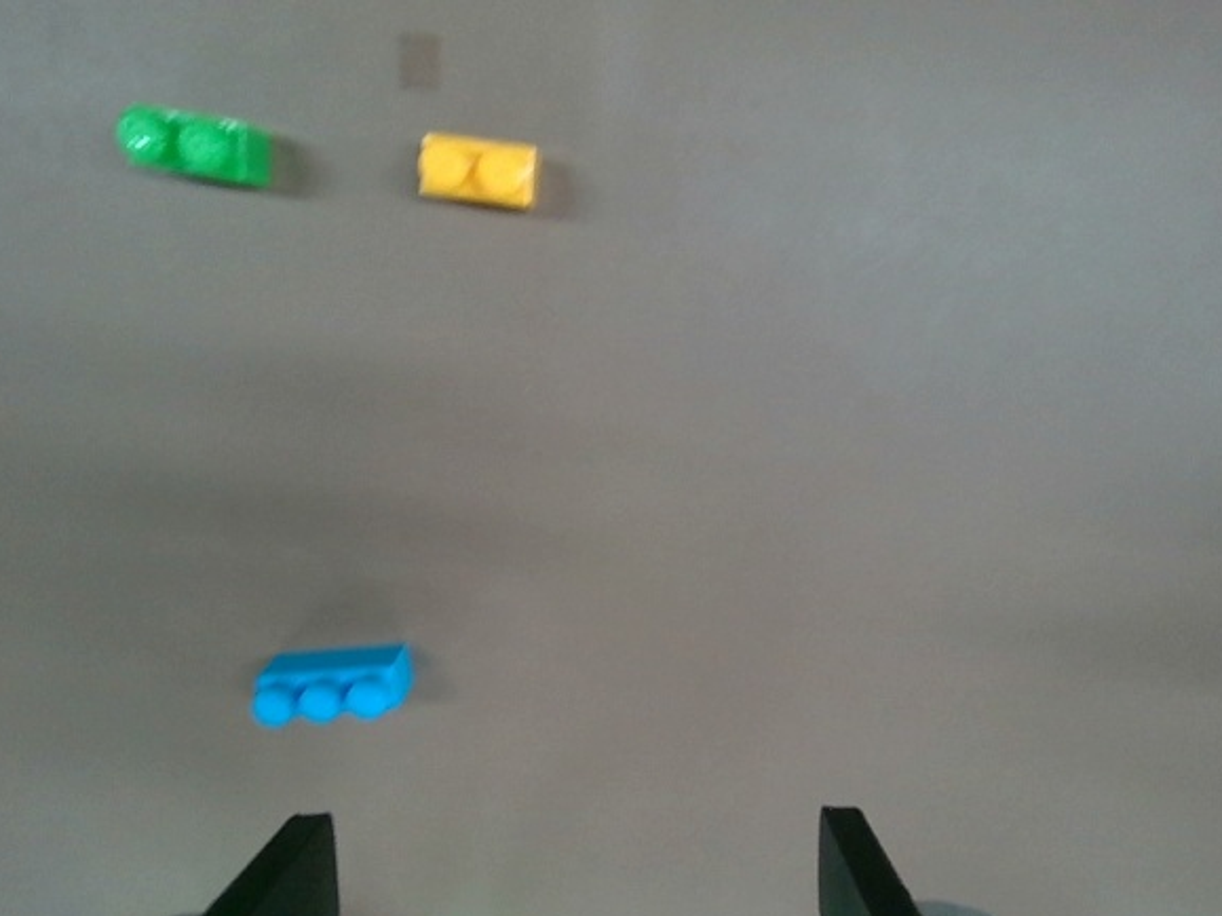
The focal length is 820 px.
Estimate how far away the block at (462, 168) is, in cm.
45.8
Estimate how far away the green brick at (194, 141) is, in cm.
43.6
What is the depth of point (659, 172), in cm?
50.6
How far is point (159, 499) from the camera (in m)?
0.557
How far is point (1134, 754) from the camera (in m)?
0.643
